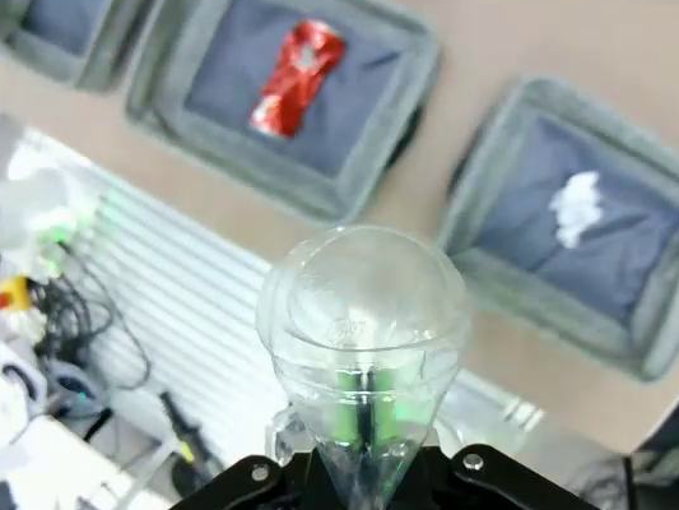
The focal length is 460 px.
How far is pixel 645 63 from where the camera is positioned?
0.404m

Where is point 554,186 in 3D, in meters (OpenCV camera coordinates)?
(0.226, -0.074, 0.454)

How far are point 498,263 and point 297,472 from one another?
1.395 feet

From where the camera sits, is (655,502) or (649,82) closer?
(649,82)

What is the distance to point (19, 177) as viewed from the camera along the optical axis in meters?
0.673

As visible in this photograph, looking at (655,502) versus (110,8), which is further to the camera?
(655,502)

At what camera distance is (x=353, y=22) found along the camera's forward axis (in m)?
0.452

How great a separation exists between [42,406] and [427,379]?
3.186ft

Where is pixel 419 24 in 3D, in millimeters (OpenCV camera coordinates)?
(71, -209, 384)

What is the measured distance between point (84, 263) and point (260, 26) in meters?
0.544

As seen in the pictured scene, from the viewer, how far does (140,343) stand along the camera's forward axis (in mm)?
787

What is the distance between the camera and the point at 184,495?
80.3 centimetres

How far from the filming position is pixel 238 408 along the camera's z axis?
2.552 ft

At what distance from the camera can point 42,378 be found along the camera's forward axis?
0.826 m

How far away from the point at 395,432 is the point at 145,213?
2.363ft

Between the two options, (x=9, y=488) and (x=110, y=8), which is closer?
(x=110, y=8)

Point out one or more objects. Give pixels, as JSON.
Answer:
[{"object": "cup", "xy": [362, 309]}]

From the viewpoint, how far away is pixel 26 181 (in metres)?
0.671
